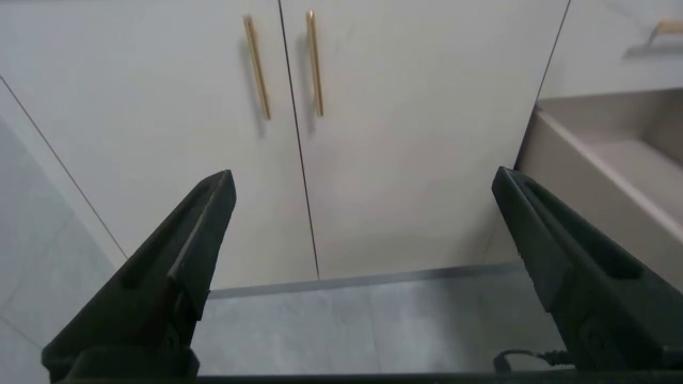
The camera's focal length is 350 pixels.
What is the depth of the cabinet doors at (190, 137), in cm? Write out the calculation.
Actual size ≈ 39.1 cm
Opposite edges: (52, 151), (296, 127)
Apparent size = sqrt((296 - 52)^2 + (151 - 127)^2) = 245 px
Distance from the camera = focal length * actual size / apparent size = 350 * 39.1 / 245 = 55.9 cm
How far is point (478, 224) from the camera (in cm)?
76.6
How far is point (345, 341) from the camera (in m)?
0.83
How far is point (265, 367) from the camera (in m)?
0.80
